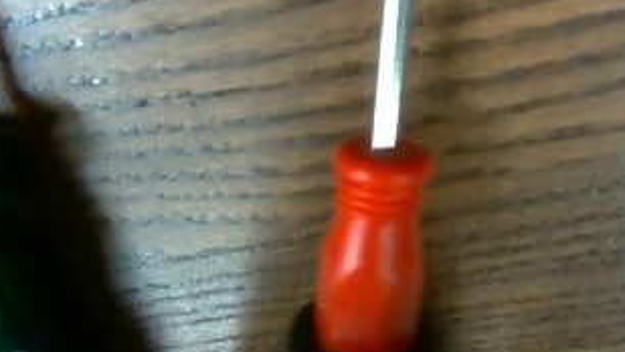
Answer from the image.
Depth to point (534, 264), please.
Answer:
7.9 cm
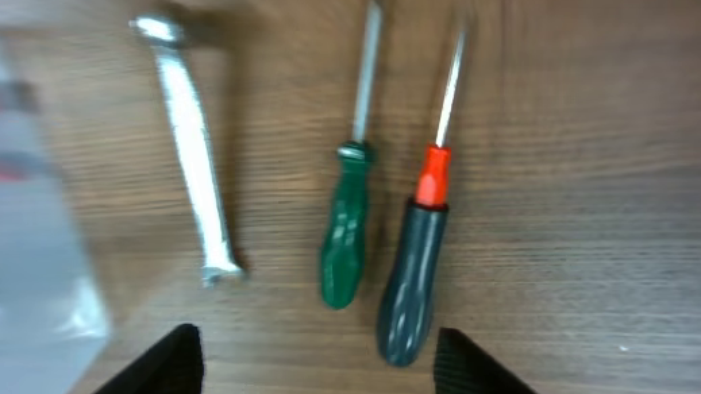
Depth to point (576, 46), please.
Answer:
16.9 cm
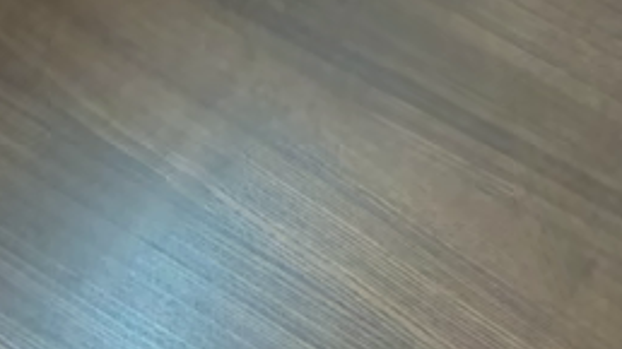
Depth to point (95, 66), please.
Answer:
47.9 cm
